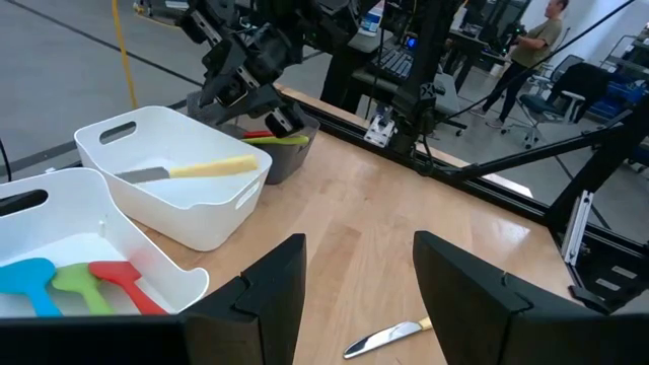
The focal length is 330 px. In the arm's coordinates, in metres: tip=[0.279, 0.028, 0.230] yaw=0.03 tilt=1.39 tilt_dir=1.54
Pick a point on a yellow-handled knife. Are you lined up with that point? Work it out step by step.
Yellow-handled knife: pixel (193, 169)
Where the gripper would land if lowered straight down: below the image
Gap right in the image ≈ -0.146 m
Gap up in the image ≈ 0.333 m
Image right, in the arm's axes = (cos(yaw), sin(yaw)) = (cos(0.03), sin(0.03)) = (1.000, 0.030)
Image up, in the arm's axes = (-sin(yaw), cos(yaw)) = (-0.030, 1.000)
Move = gap right × image right + gap up × image up = -0.146 × (1.000, 0.030) + 0.333 × (-0.030, 1.000) = (-0.156, 0.329) m
New position = tip + move = (0.279, 0.028) + (-0.156, 0.329) = (0.123, 0.357) m
Length of the move = √((-0.156)² + 0.329²) = 0.364 m
Lined up (within 0.02 m)? 0.364 ≥ 0.02, so no
